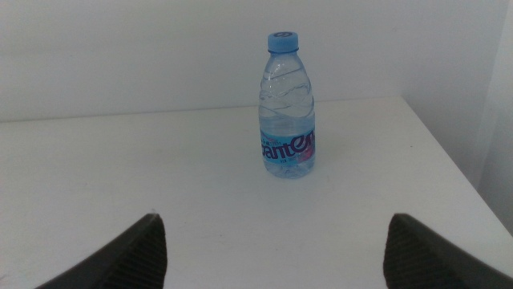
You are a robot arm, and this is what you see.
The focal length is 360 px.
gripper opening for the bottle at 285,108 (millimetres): 60
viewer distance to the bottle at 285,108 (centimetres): 39.3
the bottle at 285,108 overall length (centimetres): 16.6
